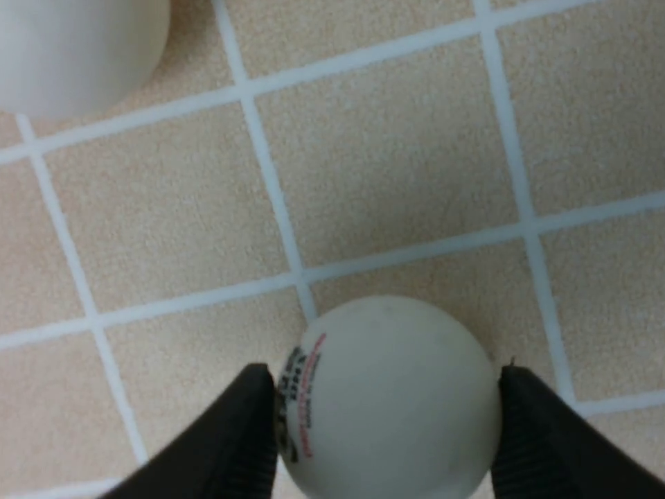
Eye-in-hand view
The surface at <438, 168> is how far from the camera? Roughly is fine.
=> 12 cm.
depth from camera for the surface at <226, 261>
Roughly is fine.
=> 13 cm.
How far back from the lens is the surface at <203, 25>? Roughly is fine.
=> 12 cm.
What's the range from the camera to the surface at <545, 150>? Roughly is fine.
=> 12 cm.
How much distance separates the camera from the surface at <411, 138>? Roughly is fine.
=> 12 cm.
